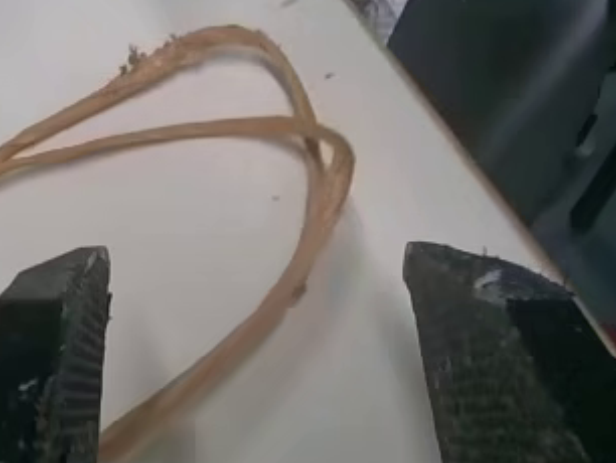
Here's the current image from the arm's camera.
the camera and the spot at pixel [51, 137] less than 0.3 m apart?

Yes.

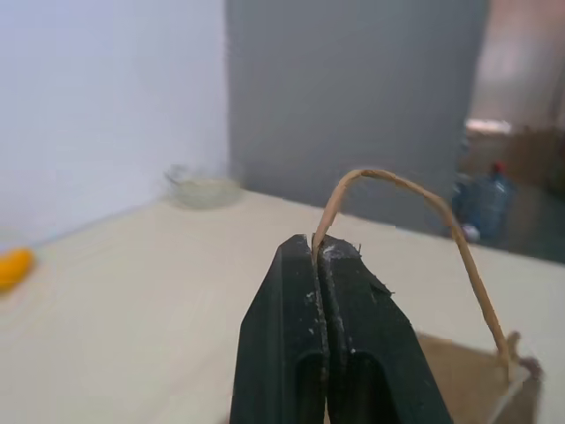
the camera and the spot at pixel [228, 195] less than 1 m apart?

Yes.

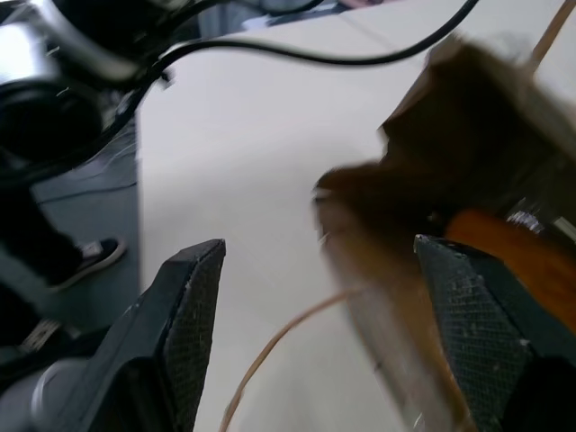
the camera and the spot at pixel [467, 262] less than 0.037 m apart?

No.

